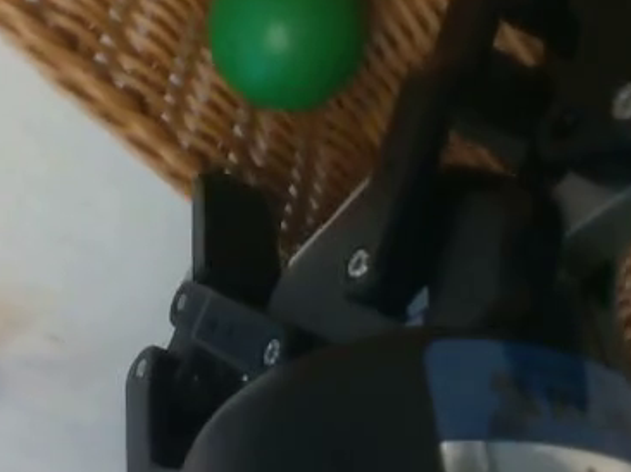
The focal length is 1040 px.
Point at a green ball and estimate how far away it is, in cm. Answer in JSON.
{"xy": [290, 9], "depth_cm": 26.8}
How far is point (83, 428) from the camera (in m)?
0.489
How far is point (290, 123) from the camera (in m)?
0.315
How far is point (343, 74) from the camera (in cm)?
28.0
